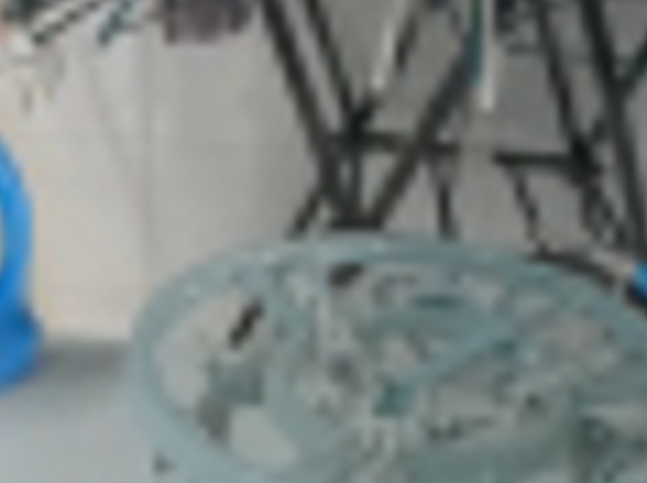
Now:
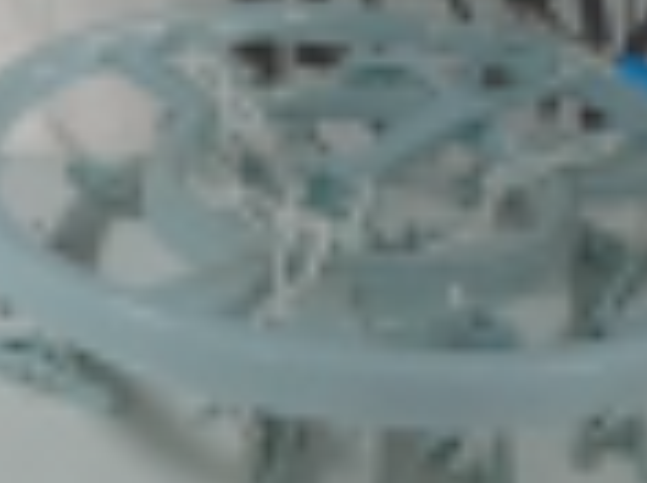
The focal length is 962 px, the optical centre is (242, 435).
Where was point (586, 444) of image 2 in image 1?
out of view
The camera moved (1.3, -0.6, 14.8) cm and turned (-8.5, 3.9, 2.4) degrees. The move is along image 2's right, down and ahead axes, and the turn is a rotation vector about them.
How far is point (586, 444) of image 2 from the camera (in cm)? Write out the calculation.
Same point in image 1: out of view, so can't triangulate
Depth by eye ≈ 32.6 cm
